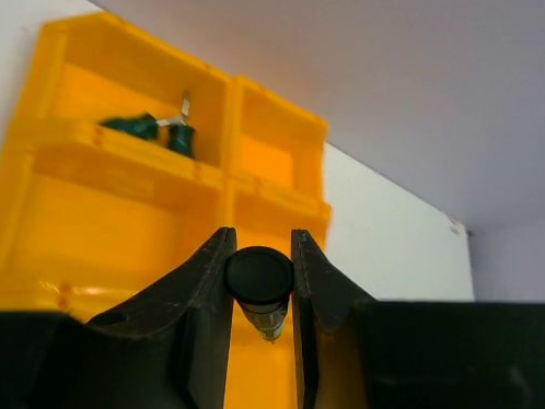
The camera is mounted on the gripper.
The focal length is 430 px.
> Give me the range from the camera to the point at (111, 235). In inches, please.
15.1 inches
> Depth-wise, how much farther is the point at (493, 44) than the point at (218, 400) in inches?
13.0 inches
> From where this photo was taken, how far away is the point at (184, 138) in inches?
16.8 inches
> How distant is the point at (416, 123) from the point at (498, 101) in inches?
4.0 inches
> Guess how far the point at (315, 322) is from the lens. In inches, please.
2.9 inches
